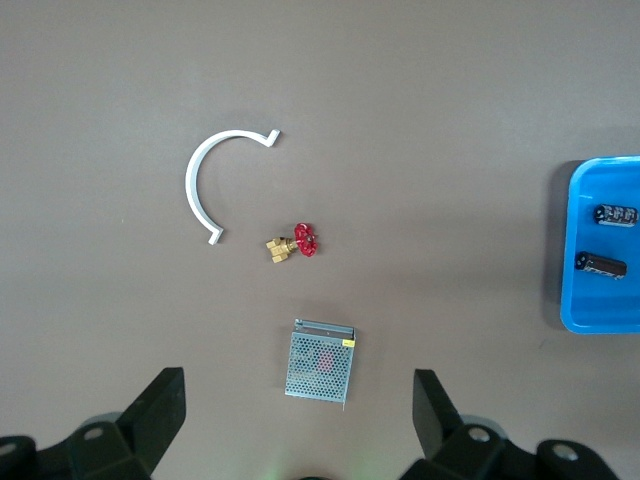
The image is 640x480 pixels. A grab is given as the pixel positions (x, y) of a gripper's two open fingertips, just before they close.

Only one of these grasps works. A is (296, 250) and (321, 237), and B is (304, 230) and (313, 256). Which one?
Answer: A

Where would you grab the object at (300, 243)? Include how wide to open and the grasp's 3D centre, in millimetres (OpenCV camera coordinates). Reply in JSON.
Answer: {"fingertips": [[293, 243], [319, 233]], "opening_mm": 43, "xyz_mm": [-26, -9, 592]}

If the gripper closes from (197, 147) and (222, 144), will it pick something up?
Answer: No

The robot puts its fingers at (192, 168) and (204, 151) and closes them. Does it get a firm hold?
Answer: No

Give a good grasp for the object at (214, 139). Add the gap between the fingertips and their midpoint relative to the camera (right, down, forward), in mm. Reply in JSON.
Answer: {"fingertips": [[189, 153], [207, 164]], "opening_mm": 31, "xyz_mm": [-190, -130, 590]}

